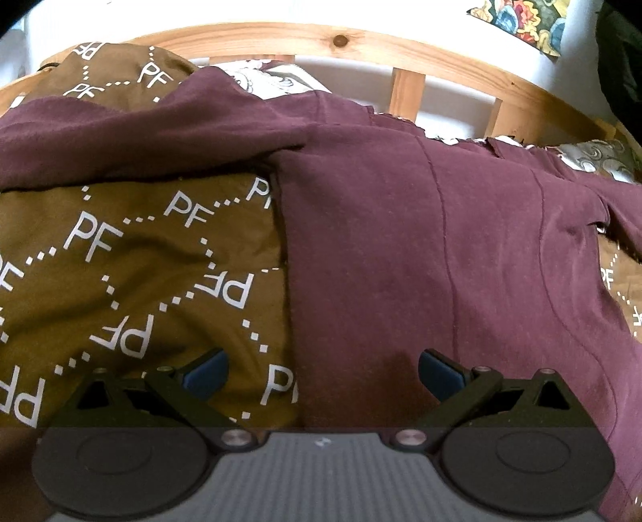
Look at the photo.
The brown bedcover located at column 133, row 257 has a depth from the camera of sixteen centimetres.
Pixel column 311, row 36 lies at a distance from pixel column 267, row 94 of about twelve centimetres.
Relative to the camera, pixel column 194, row 79 sits at a depth of nineteen centimetres.
Pixel column 354, row 422 lies at roughly fifteen centimetres from the camera.
The offset in depth of pixel column 311, row 36 relative to pixel column 481, row 357 is thirteen centimetres.
